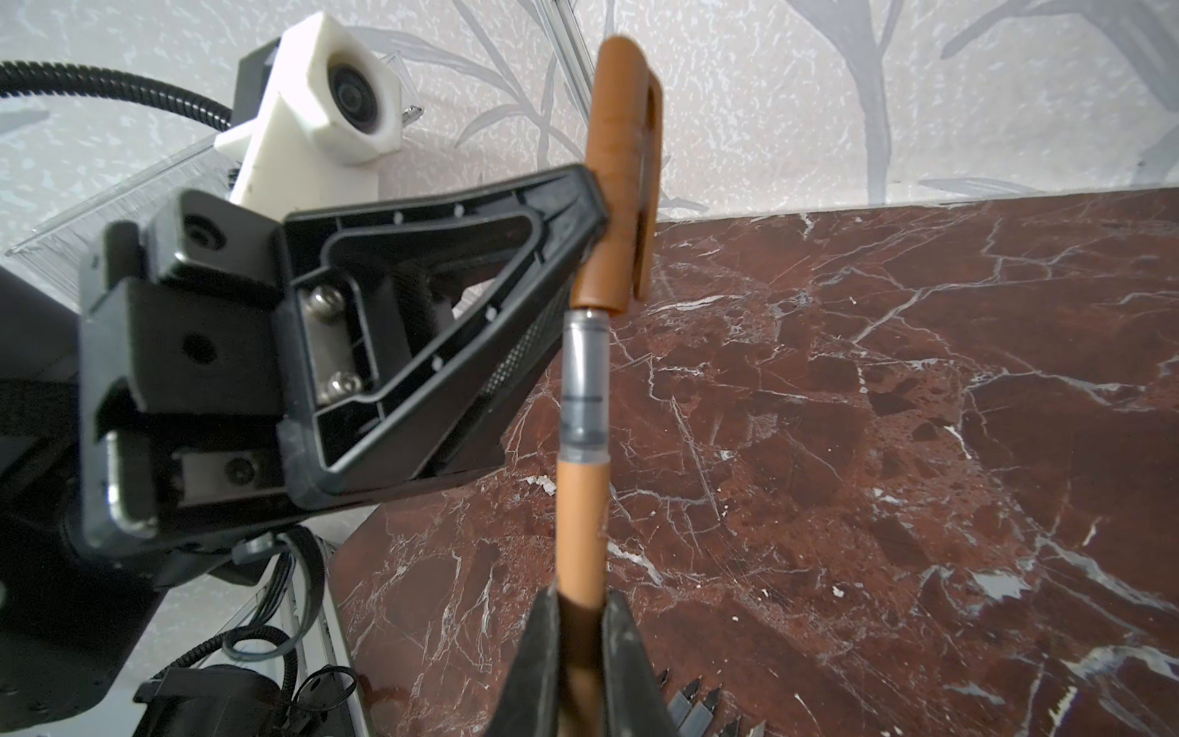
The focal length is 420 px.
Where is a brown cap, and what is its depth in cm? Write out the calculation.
Pixel: (624, 144)
Endpoints: (608, 310), (635, 44)
Size in pixels = √((635 − 608)² + (310 − 44)²) = 267 px
True size ≈ 5.8 cm
Distance from the camera = focal length × true size ÷ size in pixels = 420 × 5.8 ÷ 267 = 9.1 cm
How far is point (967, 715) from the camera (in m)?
0.202
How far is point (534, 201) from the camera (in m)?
0.091
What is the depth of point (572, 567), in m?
0.082
